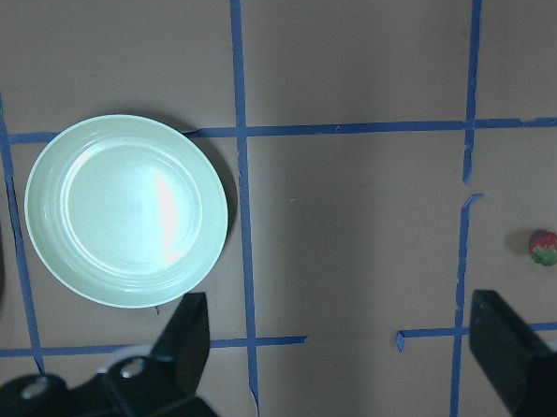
the strawberry located at [546, 249] left-right offset from the jaws	0.235 meters to the right
TCP advance needed to reach the strawberry located at [546, 249]	0.299 meters
